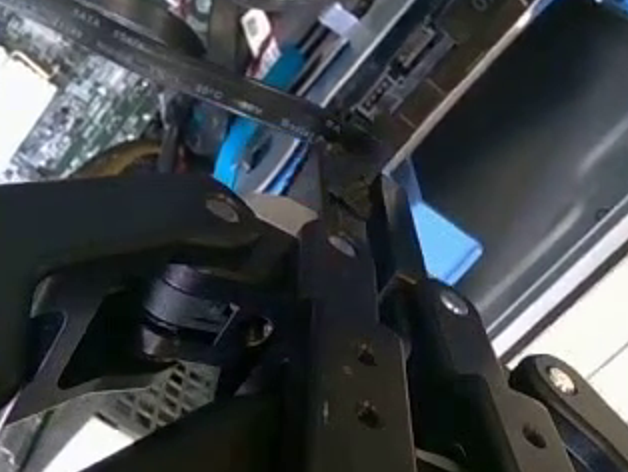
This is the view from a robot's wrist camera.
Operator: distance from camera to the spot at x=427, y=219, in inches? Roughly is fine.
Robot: approx. 8 in
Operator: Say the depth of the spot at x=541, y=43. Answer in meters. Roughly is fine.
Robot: approx. 0.28 m
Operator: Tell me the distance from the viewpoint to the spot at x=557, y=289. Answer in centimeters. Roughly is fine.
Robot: approx. 19 cm
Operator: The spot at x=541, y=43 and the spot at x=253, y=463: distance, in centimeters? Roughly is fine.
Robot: approx. 23 cm
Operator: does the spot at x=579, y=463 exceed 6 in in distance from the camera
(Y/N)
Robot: N
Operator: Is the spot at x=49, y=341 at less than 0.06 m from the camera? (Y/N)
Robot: N
